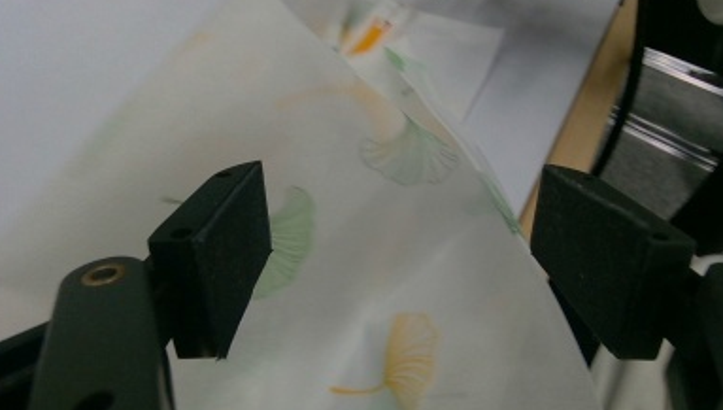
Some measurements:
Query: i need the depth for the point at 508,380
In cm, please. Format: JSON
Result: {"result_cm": 19.7}
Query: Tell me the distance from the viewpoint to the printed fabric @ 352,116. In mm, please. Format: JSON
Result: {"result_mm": 273}
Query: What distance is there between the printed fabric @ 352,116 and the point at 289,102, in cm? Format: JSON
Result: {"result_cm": 4.3}
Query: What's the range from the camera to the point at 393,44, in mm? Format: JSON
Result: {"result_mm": 314}
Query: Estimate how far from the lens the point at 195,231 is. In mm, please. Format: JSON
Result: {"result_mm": 75}
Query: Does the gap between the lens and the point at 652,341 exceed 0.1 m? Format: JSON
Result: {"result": false}
